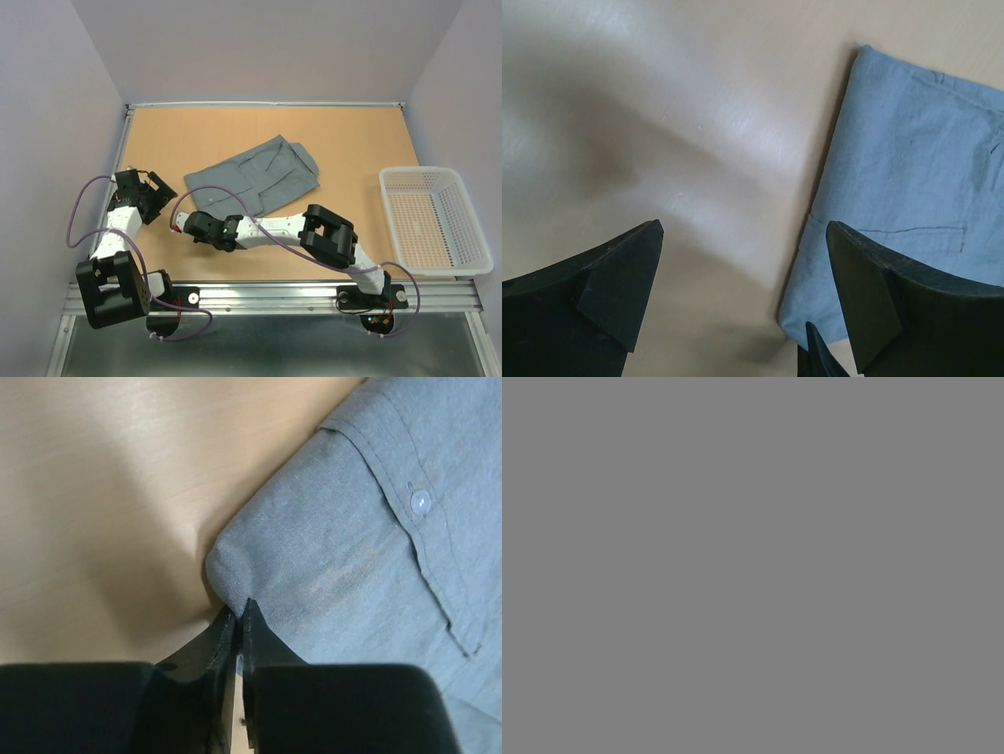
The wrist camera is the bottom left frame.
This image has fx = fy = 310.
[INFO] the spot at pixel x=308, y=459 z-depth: 14.0 centimetres
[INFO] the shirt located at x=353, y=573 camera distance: 16.6 centimetres
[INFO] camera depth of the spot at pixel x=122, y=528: 12.1 centimetres
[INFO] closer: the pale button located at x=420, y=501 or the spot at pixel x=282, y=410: The spot at pixel x=282, y=410
